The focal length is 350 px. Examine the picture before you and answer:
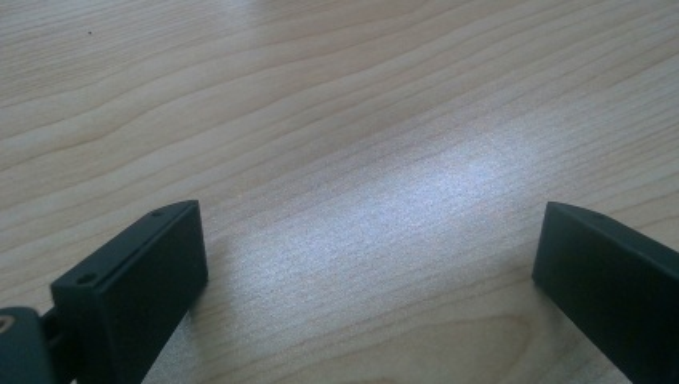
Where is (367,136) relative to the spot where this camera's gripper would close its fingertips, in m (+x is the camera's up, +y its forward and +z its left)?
(0.027, 0.007, 0.000)

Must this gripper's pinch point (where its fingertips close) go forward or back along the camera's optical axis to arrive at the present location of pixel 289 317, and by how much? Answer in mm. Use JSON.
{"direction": "back", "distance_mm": 19}

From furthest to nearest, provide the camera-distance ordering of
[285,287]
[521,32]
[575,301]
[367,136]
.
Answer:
[521,32] > [367,136] > [285,287] > [575,301]

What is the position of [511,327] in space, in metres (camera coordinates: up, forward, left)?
(-0.037, 0.093, -0.047)

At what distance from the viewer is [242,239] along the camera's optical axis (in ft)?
0.341

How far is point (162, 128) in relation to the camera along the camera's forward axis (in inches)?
4.79

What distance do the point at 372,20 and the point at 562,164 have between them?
9.4 cm

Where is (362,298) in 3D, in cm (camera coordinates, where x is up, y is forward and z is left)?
(-3.0, 9.7, -0.6)

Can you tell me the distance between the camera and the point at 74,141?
11.9 cm

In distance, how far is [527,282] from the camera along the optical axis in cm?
9.9

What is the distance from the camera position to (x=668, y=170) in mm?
115

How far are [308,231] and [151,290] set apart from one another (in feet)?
0.158

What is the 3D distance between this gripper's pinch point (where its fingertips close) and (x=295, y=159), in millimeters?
31

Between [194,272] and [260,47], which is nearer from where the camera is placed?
[194,272]

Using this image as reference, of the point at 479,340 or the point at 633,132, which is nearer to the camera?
the point at 479,340

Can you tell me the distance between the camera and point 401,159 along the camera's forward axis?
4.59 inches

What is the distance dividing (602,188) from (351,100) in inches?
3.50

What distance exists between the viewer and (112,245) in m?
0.064

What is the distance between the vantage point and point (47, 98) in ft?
0.419

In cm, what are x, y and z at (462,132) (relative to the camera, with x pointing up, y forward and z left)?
(2.1, 12.2, -4.3)

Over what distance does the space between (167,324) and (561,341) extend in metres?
0.098

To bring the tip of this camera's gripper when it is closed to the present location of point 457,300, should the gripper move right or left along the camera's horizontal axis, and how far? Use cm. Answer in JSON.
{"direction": "right", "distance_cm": 2.3}

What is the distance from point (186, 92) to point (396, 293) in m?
0.103

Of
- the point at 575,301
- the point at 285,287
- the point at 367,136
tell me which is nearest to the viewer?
the point at 575,301

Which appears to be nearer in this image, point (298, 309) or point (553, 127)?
point (298, 309)

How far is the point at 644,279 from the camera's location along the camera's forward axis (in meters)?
0.061

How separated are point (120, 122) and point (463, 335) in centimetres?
13.1
